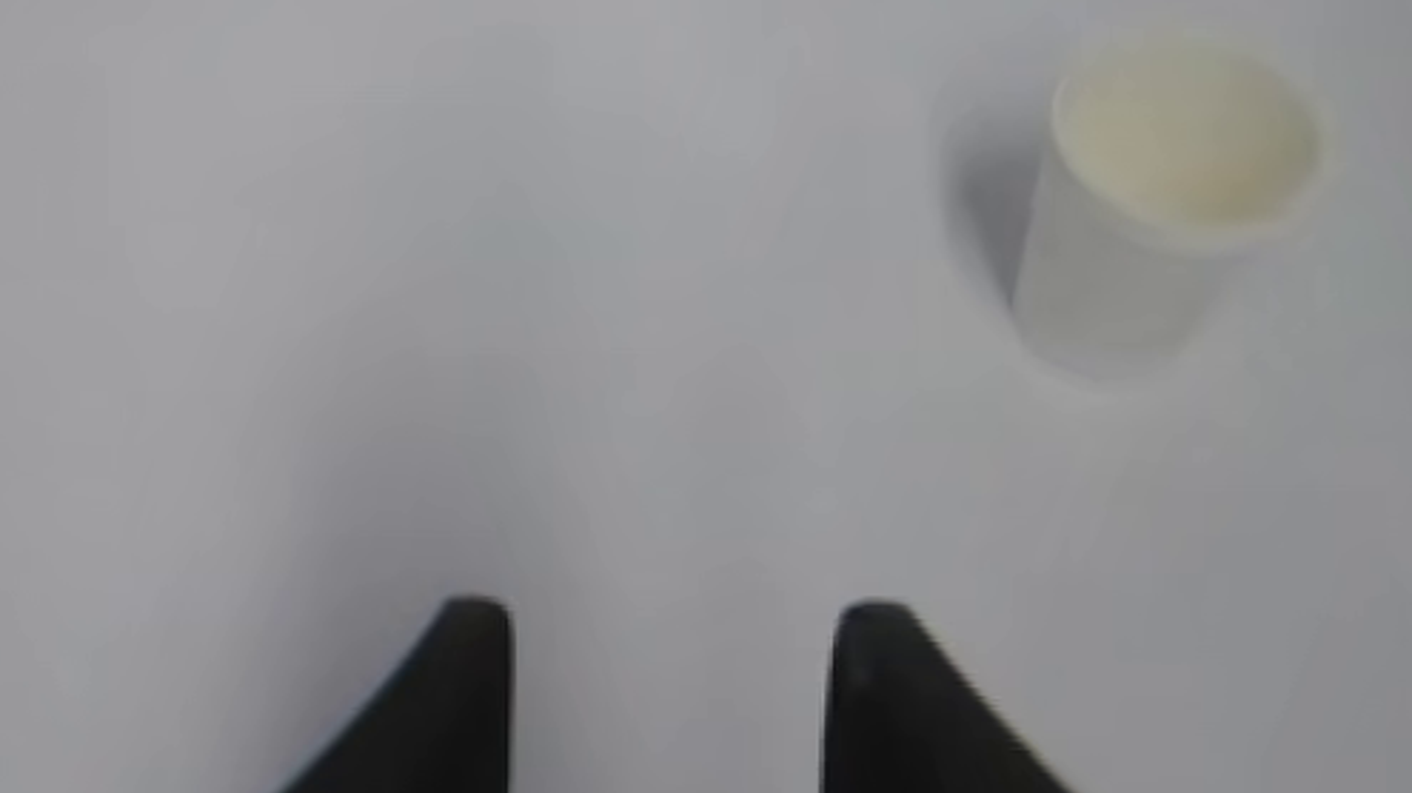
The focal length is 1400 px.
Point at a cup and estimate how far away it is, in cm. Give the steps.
Pixel: (1185, 146)
Endpoints: (1136, 375), (1206, 43)
Apparent size = √((1206 - 1136)² + (375 - 43)²) = 339 px
Real size ≈ 10.1 cm
Distance = focal length · real size / apparent size = 1400 · 10.1 / 339 = 41.7 cm
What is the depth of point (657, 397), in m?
0.43
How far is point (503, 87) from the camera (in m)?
0.51
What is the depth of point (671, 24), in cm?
52.6
